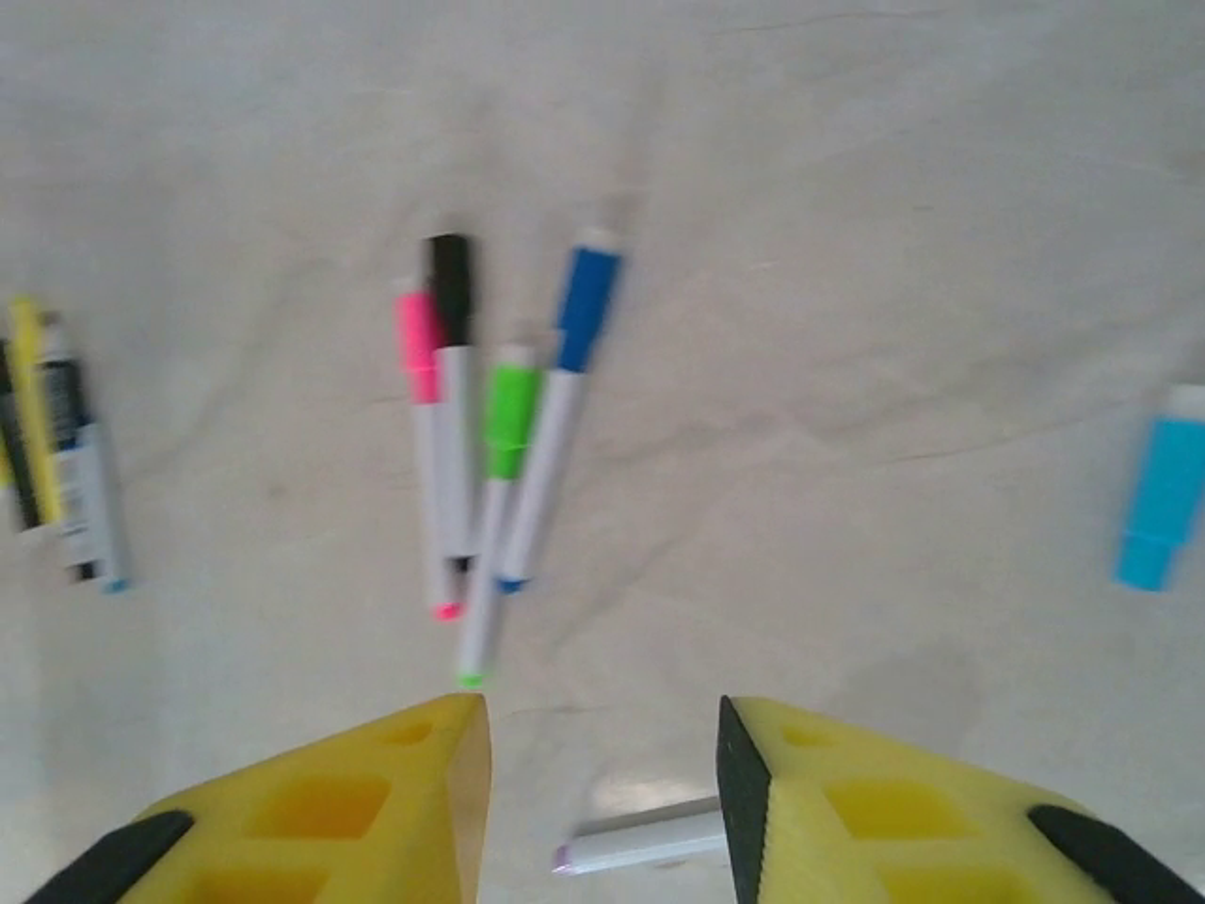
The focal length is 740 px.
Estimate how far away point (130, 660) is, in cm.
36.6
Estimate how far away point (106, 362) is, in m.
0.35
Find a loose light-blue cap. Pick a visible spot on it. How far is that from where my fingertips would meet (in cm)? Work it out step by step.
Where the fingertips would meet: at (605, 733), depth: about 9.3 cm
Loose light-blue cap: at (1156, 500), depth: about 14.7 cm
Forward = object depth - fingertip depth = 14.7 - 9.3 = 5.4 cm
Right of the fingertips: about 11.1 cm
Down from the fingertips: about -2.6 cm
Straight-line distance = sqrt(forward^2 + right^2 + down^2) = sqrt(5.4^2 + 11.1^2 + (-2.6)^2) = 12.6 cm
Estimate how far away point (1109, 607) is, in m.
0.16
